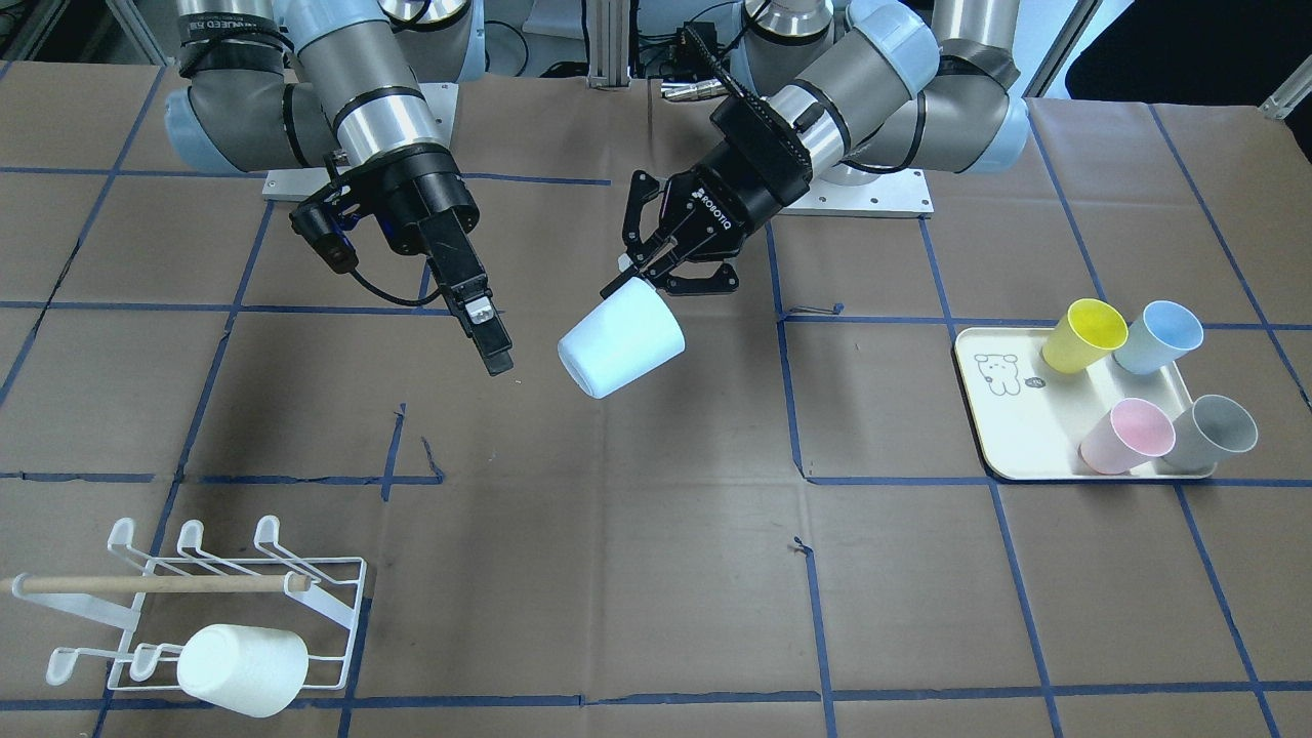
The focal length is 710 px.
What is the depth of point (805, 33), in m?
0.901
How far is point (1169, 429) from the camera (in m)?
0.839
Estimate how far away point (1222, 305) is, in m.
1.036
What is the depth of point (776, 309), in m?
0.990
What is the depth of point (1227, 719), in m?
0.760
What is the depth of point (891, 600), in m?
0.801
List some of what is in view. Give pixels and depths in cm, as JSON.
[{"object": "yellow plastic cup", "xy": [1093, 330], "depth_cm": 93.8}, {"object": "pink plastic cup", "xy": [1135, 434], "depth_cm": 87.6}, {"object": "grey plastic cup", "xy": [1217, 425], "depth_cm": 87.6}, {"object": "wooden rack rod", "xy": [283, 581], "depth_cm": 60.9}]
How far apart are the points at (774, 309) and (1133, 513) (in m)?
0.505
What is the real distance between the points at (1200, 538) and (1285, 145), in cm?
80.6
